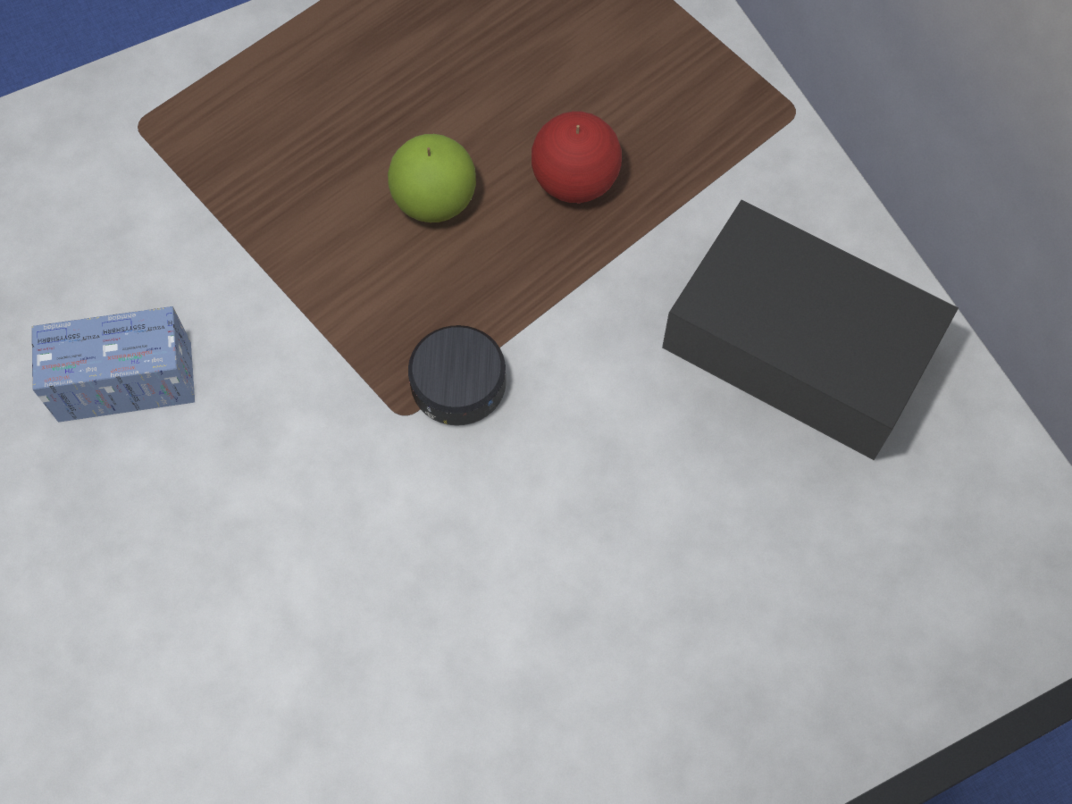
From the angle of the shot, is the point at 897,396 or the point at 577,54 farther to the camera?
the point at 577,54

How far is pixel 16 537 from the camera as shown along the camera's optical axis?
1.169 metres

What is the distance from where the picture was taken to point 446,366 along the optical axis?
119.6 centimetres

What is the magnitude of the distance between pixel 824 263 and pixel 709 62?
0.290 meters

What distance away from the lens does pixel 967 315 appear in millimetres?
1532

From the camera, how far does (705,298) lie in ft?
3.891

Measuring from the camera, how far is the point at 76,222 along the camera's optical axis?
1297 millimetres

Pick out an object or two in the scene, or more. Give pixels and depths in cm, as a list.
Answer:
- box (113, 364): 115.8 cm

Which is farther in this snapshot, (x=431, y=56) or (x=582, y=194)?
(x=431, y=56)

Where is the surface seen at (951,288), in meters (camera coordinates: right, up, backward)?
(0.465, 0.126, -1.539)

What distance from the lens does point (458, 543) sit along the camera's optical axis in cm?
116.7

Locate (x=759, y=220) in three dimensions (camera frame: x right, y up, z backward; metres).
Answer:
(0.198, 0.161, -1.218)

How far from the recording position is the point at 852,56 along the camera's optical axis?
1521mm

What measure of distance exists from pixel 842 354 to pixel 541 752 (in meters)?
0.414

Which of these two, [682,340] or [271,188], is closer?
[682,340]

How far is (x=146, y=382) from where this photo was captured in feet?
3.841

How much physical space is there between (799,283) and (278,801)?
609 millimetres

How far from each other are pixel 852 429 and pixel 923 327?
0.348 ft
